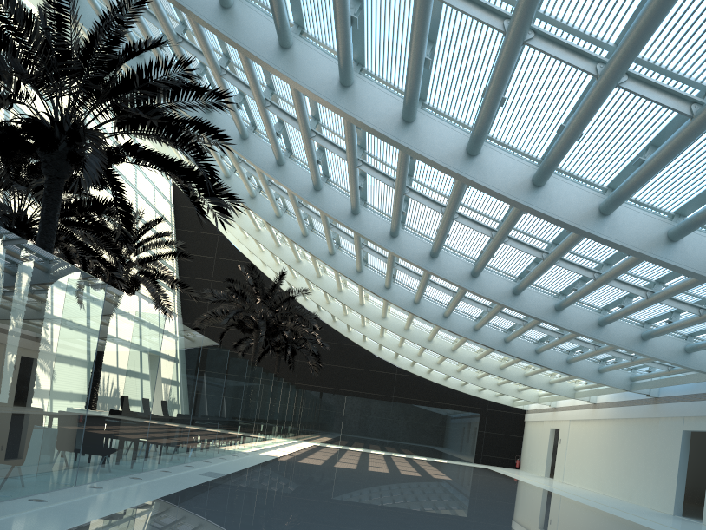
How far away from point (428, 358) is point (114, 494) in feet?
83.3

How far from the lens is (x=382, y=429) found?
38446mm

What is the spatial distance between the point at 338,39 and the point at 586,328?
9124mm

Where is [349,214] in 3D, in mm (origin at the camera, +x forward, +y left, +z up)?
(16451, 77, 1038)

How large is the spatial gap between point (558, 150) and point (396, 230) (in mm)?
7026

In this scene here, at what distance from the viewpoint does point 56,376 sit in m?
8.70

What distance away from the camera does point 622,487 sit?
23.1 meters

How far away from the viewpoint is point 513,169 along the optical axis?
10.2m

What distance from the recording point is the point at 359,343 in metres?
40.2

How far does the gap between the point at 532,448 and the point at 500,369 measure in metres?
11.1

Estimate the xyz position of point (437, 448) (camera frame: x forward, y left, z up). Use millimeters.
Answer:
(38162, -4373, -9472)

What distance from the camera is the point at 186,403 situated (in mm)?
14765

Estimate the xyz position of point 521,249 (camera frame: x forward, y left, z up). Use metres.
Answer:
(13.22, -2.93, 0.26)

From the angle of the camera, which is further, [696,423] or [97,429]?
[696,423]

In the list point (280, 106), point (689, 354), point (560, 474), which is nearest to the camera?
point (280, 106)

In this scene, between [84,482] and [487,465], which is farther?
[487,465]

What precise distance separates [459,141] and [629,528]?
28.4 feet

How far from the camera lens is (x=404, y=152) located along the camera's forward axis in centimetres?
1052

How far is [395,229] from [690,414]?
9.64 meters

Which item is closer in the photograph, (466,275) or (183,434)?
(183,434)

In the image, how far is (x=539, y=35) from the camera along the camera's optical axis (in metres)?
7.42

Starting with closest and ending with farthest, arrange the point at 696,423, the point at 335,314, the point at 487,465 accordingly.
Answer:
the point at 696,423, the point at 335,314, the point at 487,465

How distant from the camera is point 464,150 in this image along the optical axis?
1028 centimetres
